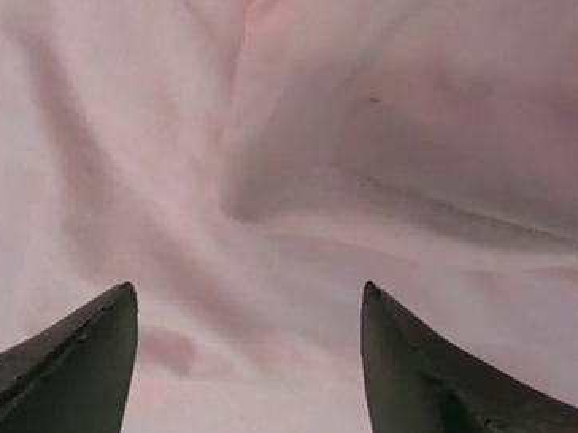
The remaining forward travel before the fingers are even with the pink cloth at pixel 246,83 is 5.4cm.
